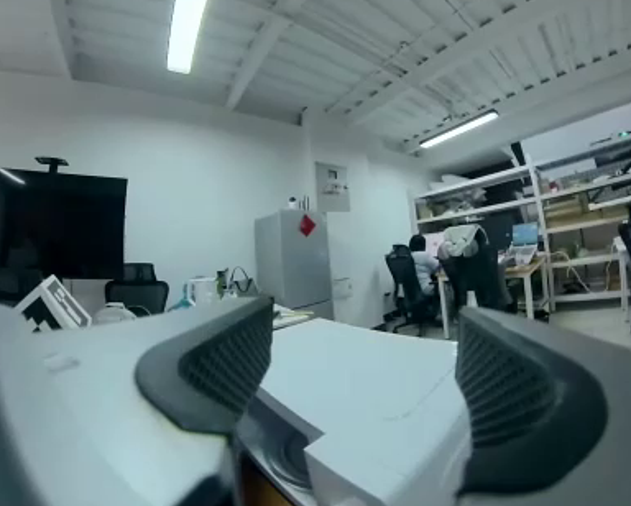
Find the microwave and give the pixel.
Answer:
(385, 391)

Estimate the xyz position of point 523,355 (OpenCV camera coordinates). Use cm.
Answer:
(6.1, 3.7, 6.3)

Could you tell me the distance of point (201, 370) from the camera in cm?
7.5

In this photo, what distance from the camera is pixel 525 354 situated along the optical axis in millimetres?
63

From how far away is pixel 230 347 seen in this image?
88 mm

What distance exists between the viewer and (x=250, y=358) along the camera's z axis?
0.10 meters

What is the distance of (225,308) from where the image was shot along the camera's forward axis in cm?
9.5

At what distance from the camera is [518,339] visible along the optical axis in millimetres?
67

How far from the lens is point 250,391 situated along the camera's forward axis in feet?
0.32

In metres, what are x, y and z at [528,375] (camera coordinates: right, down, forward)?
(0.062, 0.043, 0.061)

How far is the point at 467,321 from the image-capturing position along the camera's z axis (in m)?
0.09
